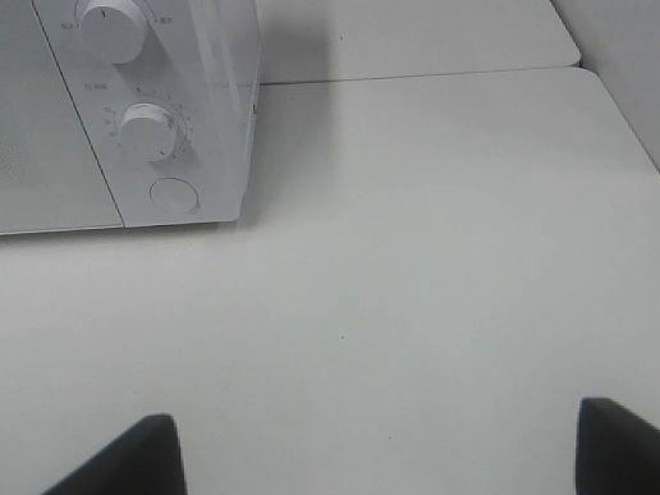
- Estimate how much forward motion is left before the fingertips draw level with the round button at pixel (173, 195).
- It's 393mm.
- sideways and vertical correction to aim the gripper at the dial knob at pixel (114, 26)?
- 146mm left and 78mm up in the tool frame.
- side-to-side offset of the round button at pixel (173, 195) from fingertips
- For the round button at pixel (173, 195): 144mm left.
